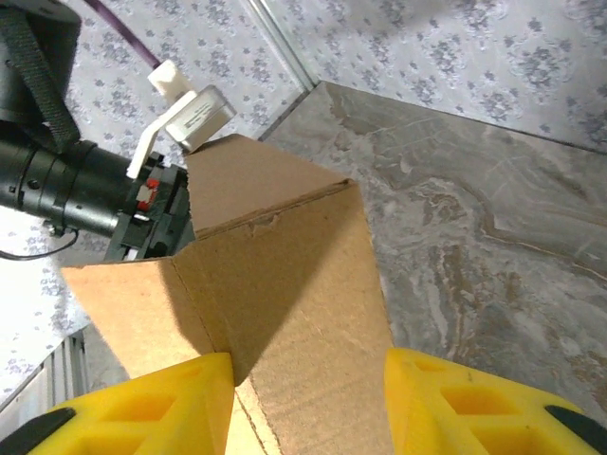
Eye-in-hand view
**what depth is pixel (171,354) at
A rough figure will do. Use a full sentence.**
Pixel (171,354) sits 10cm from the camera.

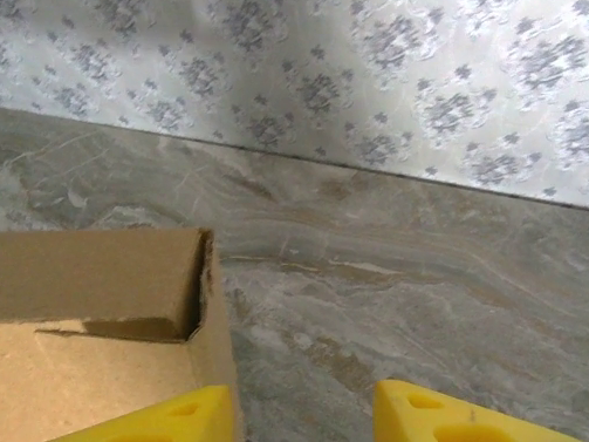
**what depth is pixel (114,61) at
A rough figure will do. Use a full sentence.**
Pixel (114,61) sits 45cm from the camera.

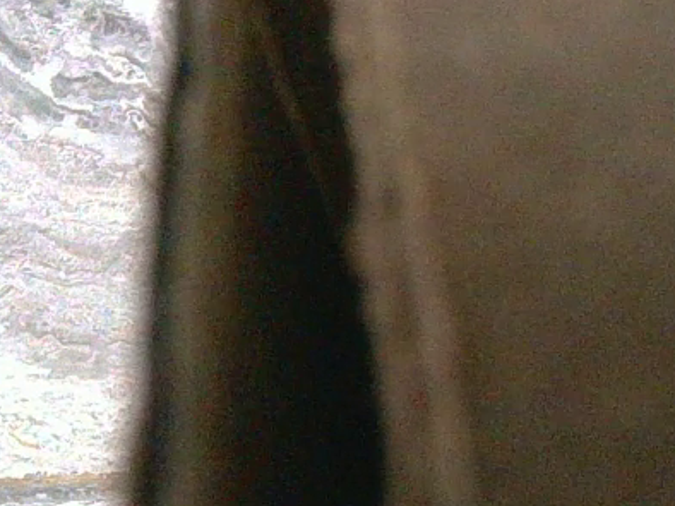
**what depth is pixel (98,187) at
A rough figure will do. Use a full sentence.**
Pixel (98,187) sits 31cm from the camera.

